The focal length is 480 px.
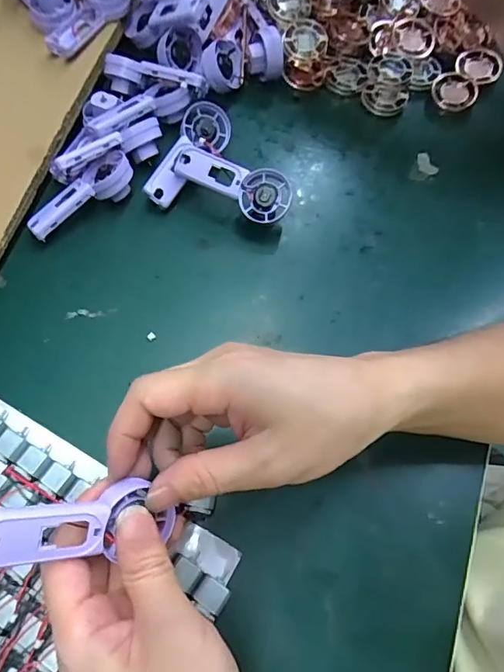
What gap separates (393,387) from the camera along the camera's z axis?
235 millimetres

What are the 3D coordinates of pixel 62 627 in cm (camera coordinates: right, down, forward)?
(-7.9, 12.1, 18.0)

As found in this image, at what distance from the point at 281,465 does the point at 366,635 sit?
0.150 metres

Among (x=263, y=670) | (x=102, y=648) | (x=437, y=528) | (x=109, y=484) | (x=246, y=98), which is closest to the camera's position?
(x=102, y=648)

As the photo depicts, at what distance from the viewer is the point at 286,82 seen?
1.492ft

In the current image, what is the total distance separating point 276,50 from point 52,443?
37.6cm

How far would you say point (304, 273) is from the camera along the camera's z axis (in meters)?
0.384

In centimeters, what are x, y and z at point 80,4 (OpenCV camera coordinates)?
(-15.3, -28.8, 42.9)

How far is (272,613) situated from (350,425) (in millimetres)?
142

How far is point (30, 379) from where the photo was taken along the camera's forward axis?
32.5 centimetres

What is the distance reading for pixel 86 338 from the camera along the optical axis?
0.340 m

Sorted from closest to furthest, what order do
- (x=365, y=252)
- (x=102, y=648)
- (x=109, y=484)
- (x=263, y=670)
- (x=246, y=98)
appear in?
(x=102, y=648)
(x=109, y=484)
(x=263, y=670)
(x=365, y=252)
(x=246, y=98)

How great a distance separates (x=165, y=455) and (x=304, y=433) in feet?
0.252

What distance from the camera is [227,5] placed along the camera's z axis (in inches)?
18.12

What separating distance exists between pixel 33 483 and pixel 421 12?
525 mm

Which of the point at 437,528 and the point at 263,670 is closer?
the point at 263,670

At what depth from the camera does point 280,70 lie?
1.475 ft

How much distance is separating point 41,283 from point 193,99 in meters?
0.203

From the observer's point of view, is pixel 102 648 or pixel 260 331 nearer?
pixel 102 648

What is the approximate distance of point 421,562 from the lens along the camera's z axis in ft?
1.000

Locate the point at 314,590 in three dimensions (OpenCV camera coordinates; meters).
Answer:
(0.037, 0.157, 0.285)

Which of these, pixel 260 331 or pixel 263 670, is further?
pixel 260 331

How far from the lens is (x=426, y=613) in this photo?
0.967 ft
